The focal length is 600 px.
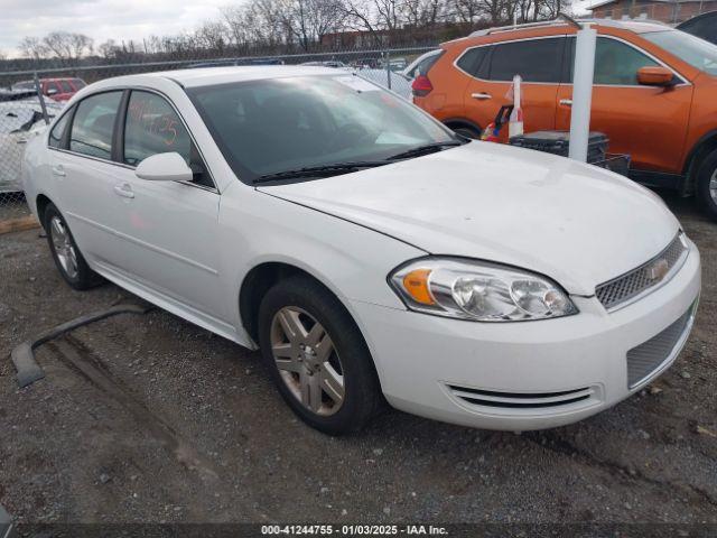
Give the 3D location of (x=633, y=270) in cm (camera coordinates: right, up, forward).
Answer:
(106, -1, 230)

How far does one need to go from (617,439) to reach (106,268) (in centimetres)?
340

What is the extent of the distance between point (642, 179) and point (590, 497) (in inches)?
161

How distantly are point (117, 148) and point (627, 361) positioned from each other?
310 cm

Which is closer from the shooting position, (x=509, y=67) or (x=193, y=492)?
(x=193, y=492)

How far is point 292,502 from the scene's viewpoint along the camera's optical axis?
2373mm

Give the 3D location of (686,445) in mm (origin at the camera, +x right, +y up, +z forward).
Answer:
(1387, -747, 2521)

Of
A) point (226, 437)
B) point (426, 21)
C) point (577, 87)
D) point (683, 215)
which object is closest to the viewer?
point (226, 437)

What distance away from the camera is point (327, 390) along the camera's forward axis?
2.59m

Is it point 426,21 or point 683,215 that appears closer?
point 683,215

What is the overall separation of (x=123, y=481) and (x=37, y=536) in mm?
365

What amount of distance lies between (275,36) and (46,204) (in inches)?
1284

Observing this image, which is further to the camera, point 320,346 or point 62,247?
point 62,247

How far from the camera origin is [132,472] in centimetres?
261

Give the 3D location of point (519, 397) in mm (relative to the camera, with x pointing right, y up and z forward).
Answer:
(578, -461, 2143)

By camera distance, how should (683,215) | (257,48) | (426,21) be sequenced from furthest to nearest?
(426,21)
(257,48)
(683,215)

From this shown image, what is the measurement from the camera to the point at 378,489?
241cm

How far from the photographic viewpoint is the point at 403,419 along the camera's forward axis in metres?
2.83

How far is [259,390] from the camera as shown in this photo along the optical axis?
3176 millimetres

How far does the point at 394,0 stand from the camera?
4097cm

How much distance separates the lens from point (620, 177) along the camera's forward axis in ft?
10.3

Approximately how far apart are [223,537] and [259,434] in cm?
63

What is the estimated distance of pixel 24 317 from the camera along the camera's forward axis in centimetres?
442
